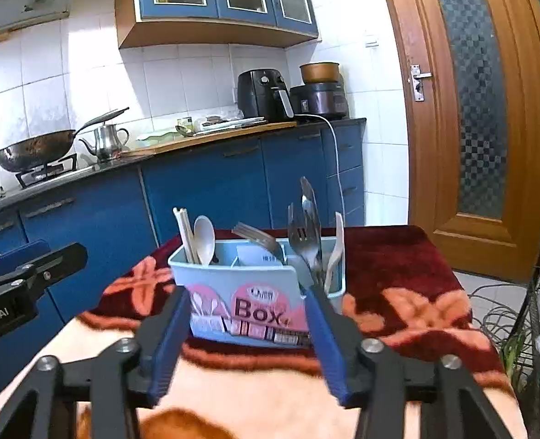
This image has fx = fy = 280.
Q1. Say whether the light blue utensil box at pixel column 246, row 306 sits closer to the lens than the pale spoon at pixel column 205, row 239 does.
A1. yes

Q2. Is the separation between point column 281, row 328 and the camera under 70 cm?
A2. yes

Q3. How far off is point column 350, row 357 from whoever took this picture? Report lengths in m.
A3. approximately 0.077 m

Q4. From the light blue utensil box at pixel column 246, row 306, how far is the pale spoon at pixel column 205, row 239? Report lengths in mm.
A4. approximately 97 mm

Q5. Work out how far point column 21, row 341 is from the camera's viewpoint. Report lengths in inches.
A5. approximately 20.9 in

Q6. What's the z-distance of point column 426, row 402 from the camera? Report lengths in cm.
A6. approximately 6.6 cm

